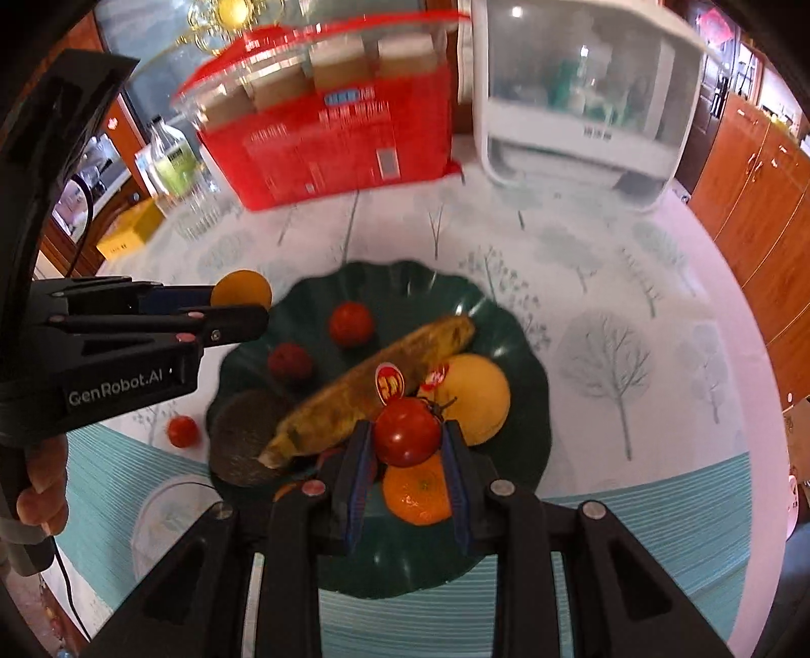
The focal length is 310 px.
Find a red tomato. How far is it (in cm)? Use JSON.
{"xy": [406, 428], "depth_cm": 10.9}
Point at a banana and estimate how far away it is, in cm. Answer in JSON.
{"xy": [324, 419], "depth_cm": 15.3}
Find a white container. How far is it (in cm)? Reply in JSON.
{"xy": [611, 122], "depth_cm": 19.7}
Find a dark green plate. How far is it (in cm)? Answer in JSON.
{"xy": [398, 558], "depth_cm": 15.1}
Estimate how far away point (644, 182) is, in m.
0.249
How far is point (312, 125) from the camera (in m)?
0.249
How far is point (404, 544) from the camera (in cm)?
15.8
